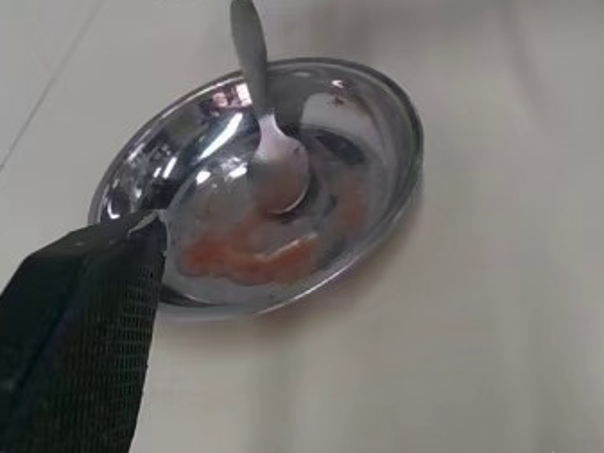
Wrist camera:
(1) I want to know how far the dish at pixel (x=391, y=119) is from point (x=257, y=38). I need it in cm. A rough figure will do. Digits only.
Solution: 7
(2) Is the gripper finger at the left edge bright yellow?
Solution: No, it's black.
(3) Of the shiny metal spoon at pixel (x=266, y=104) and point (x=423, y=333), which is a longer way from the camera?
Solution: shiny metal spoon at pixel (x=266, y=104)
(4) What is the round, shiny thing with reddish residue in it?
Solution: It is a metal dish.
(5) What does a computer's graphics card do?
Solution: It processes and produces the images shown on the screen.
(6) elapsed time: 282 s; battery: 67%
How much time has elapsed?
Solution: 282 s
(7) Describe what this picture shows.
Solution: A used metal dish with a spoon and some reddish residue in it sits on a pale surface, with a black gripper finger at the left.
